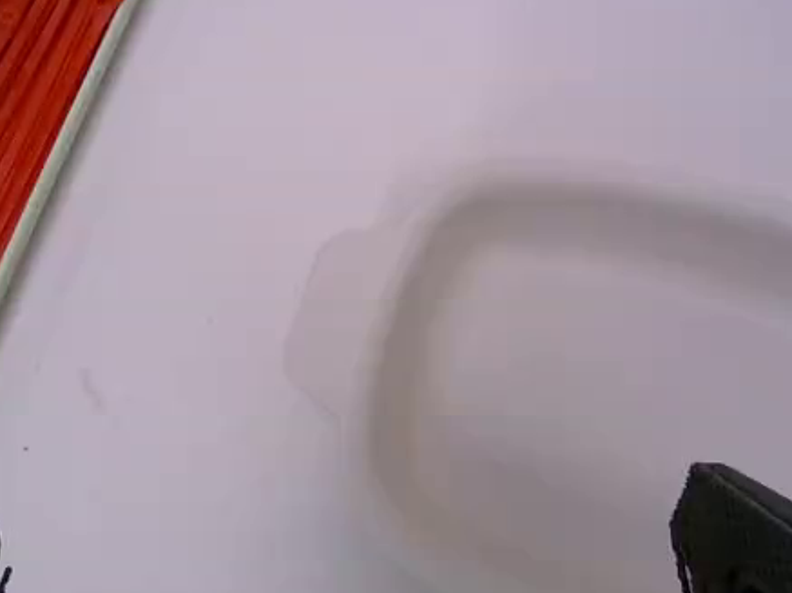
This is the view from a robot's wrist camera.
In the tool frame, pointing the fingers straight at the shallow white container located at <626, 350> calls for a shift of 10cm to the right and 7cm down.
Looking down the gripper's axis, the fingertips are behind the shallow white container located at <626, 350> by 14cm.
